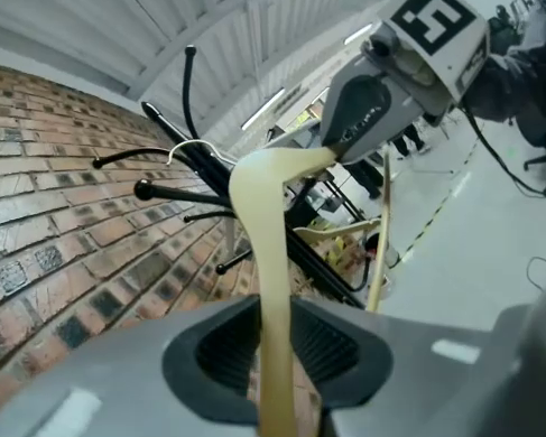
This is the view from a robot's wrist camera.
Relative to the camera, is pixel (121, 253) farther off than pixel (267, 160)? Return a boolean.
true
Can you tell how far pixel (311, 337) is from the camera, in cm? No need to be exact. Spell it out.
eight centimetres
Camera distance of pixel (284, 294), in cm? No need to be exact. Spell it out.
ten centimetres
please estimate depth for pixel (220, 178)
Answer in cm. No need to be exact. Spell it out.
thirty centimetres
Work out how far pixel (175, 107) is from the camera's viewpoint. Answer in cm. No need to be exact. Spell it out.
one hundred seventy-five centimetres
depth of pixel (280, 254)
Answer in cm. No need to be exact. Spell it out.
eleven centimetres
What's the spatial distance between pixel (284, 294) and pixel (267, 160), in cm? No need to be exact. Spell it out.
ten centimetres
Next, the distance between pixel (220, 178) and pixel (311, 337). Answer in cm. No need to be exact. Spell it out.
twenty-nine centimetres
